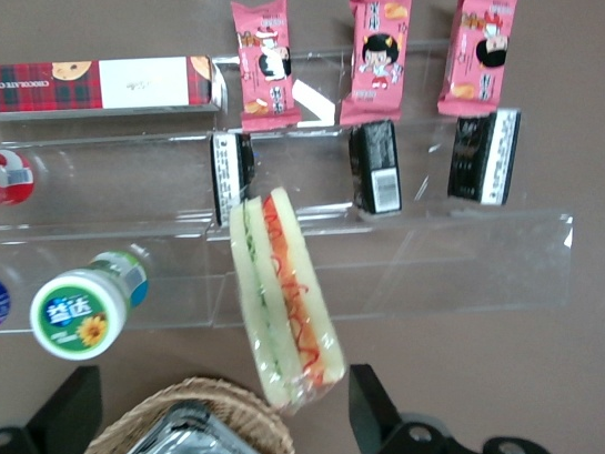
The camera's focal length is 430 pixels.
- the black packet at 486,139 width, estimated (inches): 1.9
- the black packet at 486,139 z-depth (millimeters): 333
